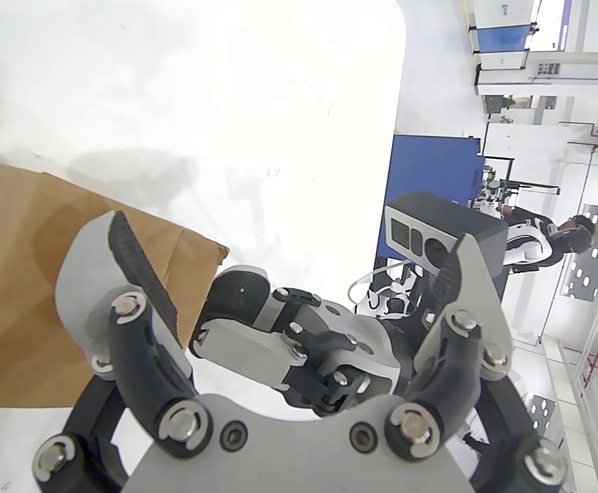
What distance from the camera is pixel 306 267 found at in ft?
1.48

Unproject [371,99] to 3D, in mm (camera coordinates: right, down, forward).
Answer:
(126, -252, 506)

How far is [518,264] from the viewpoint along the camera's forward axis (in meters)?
2.14

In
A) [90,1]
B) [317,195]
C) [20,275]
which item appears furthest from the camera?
[317,195]

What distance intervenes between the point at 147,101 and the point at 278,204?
7.20 inches

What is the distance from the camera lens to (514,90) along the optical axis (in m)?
5.63

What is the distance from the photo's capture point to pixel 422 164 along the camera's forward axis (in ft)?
4.53

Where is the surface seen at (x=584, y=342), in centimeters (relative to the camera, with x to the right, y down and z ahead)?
(641.3, 218.3, 662.7)

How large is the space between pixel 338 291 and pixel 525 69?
7413 millimetres

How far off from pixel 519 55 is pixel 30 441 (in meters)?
7.43

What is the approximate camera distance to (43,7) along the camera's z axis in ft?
0.46

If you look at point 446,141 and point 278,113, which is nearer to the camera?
point 278,113

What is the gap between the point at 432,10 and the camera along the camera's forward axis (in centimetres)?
299.7

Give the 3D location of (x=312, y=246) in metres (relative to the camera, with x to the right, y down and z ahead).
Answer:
(0.020, 0.000, 0.448)

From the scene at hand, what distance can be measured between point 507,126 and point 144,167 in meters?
8.19

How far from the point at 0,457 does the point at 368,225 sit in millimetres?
586

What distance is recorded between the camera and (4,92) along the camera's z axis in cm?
13.7

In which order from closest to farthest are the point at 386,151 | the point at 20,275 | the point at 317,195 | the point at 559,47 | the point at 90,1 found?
the point at 20,275 < the point at 90,1 < the point at 317,195 < the point at 386,151 < the point at 559,47

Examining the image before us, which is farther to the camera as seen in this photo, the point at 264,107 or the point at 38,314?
the point at 264,107

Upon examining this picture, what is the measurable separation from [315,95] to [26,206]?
32.5 centimetres

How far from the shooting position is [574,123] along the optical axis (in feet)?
19.31

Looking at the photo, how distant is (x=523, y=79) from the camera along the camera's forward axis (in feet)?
18.14

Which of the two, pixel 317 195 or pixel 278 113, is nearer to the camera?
pixel 278 113
